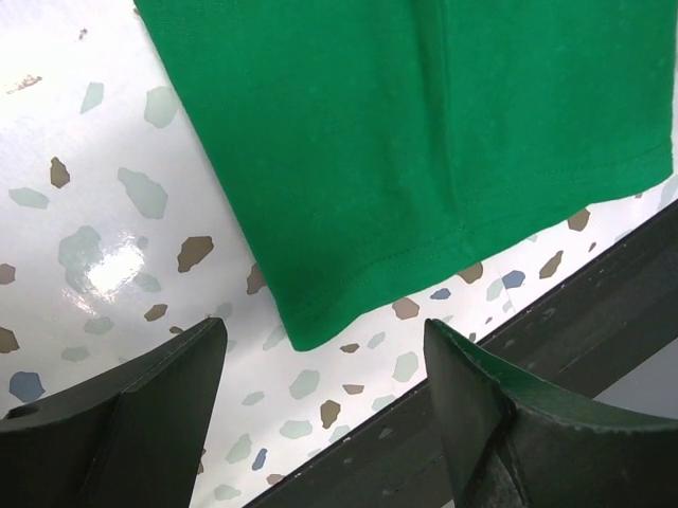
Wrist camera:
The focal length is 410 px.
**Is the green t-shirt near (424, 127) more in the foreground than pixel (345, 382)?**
Yes.

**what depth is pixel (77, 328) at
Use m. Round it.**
0.17 meters.

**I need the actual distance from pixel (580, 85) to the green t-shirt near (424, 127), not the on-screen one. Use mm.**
82 millimeters.

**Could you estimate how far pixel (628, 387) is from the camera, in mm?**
307 millimeters.

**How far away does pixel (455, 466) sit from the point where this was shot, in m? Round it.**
0.11 meters.

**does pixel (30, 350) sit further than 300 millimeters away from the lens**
No.

